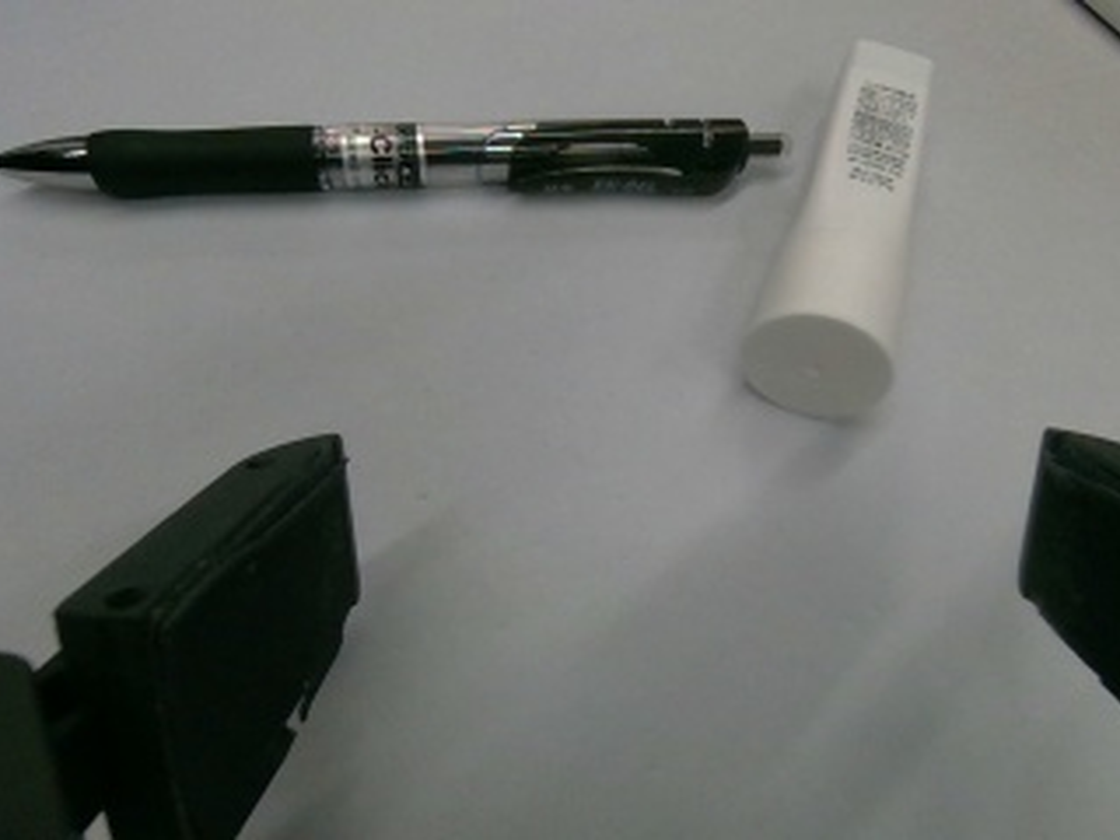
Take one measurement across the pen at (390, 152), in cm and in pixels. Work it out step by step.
Physical span ≈ 1.2 cm
Endpoints: (390, 125), (390, 188)
Apparent span = 188 - 125 = 63 px
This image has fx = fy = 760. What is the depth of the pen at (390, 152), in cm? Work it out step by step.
Distance from the camera = focal length × physical span / apparent span = 760 × 1.2 / 63 = 14.5 cm
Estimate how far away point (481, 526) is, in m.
0.118
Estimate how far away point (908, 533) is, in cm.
12.6
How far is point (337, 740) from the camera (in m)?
0.100
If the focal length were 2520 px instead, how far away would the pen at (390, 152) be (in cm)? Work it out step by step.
Distance from the camera = focal length × physical span / apparent span = 2520 × 1.2 / 63 = 48.0 cm
